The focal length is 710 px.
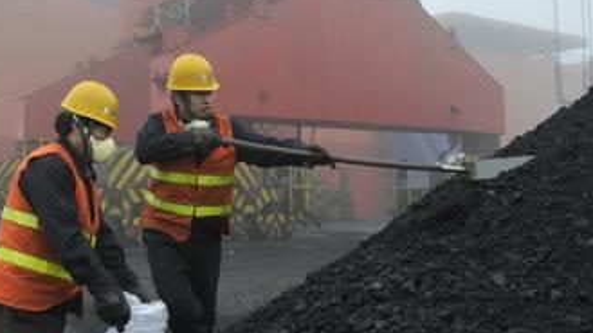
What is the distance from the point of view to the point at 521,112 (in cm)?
3702

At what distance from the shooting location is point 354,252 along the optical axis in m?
4.13

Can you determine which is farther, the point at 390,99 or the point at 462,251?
the point at 390,99

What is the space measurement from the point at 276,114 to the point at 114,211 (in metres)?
3.24

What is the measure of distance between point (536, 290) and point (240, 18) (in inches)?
390

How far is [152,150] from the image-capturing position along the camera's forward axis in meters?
3.19

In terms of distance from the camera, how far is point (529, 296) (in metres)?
2.82

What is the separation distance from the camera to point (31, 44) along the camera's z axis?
66.9 feet

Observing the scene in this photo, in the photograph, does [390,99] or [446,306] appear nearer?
[446,306]

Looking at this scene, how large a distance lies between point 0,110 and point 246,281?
596 inches

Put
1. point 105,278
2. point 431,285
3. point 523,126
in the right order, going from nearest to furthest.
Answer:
1. point 105,278
2. point 431,285
3. point 523,126

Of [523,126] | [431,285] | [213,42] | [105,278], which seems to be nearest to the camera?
[105,278]

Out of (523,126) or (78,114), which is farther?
(523,126)

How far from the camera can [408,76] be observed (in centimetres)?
1401

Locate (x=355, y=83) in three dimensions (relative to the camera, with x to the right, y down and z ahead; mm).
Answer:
(1062, -1516, 13074)

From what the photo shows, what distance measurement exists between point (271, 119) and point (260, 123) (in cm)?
109

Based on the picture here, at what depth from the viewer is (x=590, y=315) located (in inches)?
107

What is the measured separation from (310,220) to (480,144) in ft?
14.2

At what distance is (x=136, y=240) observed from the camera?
36.7 feet

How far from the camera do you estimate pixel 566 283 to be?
2.88 m

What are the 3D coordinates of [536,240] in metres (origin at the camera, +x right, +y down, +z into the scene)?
(1.01, 0.31, 3.19)

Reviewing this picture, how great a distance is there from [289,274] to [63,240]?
18.4ft

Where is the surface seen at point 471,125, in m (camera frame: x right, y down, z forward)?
(3.62, -0.89, 15.40)
